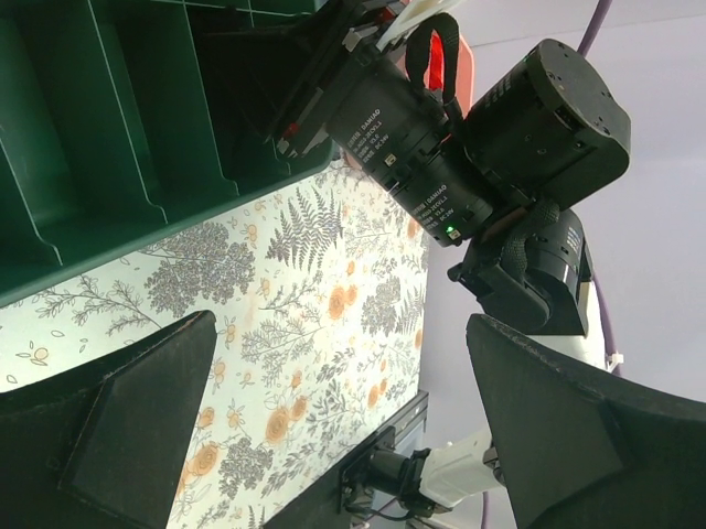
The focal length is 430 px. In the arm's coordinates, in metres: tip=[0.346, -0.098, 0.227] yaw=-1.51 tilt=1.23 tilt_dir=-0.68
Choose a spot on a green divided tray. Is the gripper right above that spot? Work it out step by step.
Green divided tray: pixel (118, 159)
Going straight down, the gripper lands at: (22, 281)
Gap right in the picture ≈ 0.024 m
Gap up in the picture ≈ 0.069 m
Picture right, in the arm's axes = (cos(yaw), sin(yaw)) = (cos(-1.51), sin(-1.51)) = (0.061, -0.998)
Picture up, in the arm's axes = (-sin(yaw), cos(yaw)) = (0.998, 0.061)
Move = gap right · picture right + gap up · picture up = 0.024 · (0.061, -0.998) + 0.069 · (0.998, 0.061) = (0.070, -0.020) m
New position = tip + move = (0.346, -0.098) + (0.070, -0.020) = (0.416, -0.118) m
Length of the move = √(0.070² + (-0.020)²) = 0.073 m
Lined up (within 0.02 m)? 0.073 ≥ 0.02, so no
